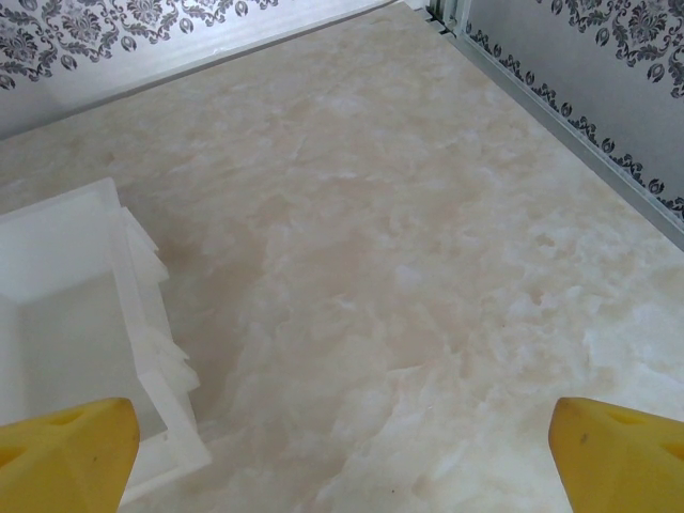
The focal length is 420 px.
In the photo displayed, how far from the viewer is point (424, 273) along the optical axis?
309 mm

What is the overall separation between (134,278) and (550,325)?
263mm

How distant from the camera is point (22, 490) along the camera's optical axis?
6.2 centimetres

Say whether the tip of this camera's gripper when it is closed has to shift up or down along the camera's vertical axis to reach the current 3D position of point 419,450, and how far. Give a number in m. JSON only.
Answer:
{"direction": "down", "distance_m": 0.077}

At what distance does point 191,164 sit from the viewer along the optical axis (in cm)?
38.2

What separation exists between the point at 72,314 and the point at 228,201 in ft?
0.475

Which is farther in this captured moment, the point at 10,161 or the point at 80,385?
the point at 10,161

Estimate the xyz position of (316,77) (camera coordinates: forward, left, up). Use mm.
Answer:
(435, 26, 190)

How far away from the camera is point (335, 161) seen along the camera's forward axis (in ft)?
1.221

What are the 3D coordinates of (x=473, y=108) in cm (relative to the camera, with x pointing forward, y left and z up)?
(39.6, -12.5, 14.4)

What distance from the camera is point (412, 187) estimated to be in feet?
1.152

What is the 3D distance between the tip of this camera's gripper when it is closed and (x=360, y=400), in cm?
18.0

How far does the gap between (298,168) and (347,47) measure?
18.0 centimetres

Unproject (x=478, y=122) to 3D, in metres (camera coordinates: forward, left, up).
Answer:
(0.385, -0.125, 0.128)

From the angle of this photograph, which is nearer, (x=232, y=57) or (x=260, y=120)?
(x=260, y=120)

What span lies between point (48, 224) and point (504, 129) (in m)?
0.367

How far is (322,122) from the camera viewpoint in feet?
1.310

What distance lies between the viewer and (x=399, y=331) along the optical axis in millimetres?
287

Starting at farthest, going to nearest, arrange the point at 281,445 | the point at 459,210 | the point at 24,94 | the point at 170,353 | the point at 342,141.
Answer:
the point at 24,94, the point at 342,141, the point at 459,210, the point at 281,445, the point at 170,353

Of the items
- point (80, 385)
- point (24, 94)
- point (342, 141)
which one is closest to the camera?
point (80, 385)

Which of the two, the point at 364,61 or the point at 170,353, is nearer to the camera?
the point at 170,353

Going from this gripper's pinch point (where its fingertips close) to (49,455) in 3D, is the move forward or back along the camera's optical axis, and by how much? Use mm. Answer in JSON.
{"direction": "back", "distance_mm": 26}

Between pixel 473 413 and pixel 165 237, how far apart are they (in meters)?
0.265

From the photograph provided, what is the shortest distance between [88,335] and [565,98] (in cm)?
48.8

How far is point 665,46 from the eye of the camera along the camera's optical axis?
325mm

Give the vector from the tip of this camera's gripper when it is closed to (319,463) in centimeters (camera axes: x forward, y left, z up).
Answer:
(15.5, 1.4, -8.5)

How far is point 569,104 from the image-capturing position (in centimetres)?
43.1
